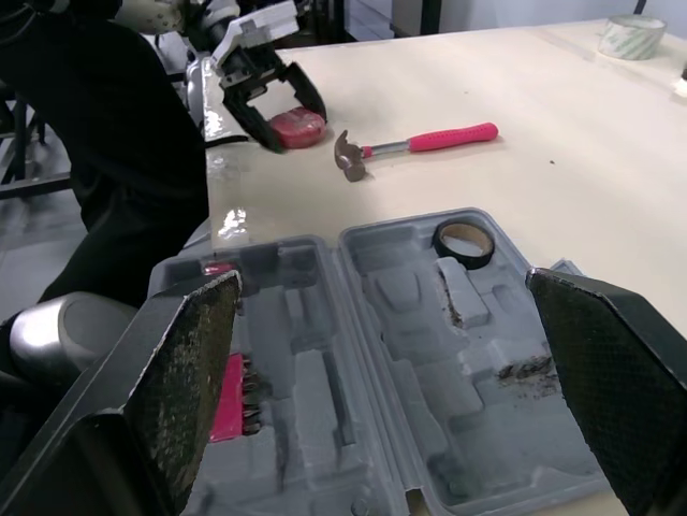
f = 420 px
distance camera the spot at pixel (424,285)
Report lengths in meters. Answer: 0.279 meters
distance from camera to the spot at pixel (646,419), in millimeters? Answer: 63 millimeters
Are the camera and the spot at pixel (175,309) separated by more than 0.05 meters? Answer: Yes
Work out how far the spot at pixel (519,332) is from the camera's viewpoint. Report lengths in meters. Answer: 0.245 meters
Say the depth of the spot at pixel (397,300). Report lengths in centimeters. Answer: 27.2 centimeters
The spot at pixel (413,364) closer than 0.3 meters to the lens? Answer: Yes
